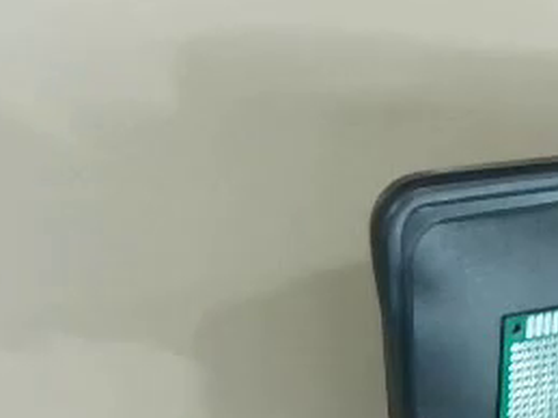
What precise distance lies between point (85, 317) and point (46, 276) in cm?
1.4

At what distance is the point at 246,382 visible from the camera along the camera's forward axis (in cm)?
19.3

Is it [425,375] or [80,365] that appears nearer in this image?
[425,375]

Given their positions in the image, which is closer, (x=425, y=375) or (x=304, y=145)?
(x=425, y=375)

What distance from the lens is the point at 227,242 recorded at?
186 millimetres

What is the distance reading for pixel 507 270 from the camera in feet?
0.53

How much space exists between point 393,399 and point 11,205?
10.4 cm

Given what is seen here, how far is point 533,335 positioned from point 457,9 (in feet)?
0.26

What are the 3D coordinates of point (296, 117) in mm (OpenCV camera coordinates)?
(4, -21, 181)

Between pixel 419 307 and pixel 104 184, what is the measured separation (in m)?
0.08

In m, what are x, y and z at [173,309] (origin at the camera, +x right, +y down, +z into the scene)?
(-0.026, 0.024, 0.188)

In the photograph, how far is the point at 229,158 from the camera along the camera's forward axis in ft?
0.60

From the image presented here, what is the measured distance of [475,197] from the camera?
12.5cm

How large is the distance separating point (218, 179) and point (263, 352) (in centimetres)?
4.5

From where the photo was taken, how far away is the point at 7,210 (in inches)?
7.14

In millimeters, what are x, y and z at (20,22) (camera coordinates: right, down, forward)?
(-62, -43, 173)

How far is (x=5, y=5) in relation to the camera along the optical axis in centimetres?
17.2

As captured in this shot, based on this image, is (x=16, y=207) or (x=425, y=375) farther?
(x=16, y=207)

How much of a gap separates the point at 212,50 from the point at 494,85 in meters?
0.07

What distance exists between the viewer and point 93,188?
18.2 cm

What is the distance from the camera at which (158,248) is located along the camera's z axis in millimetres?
185
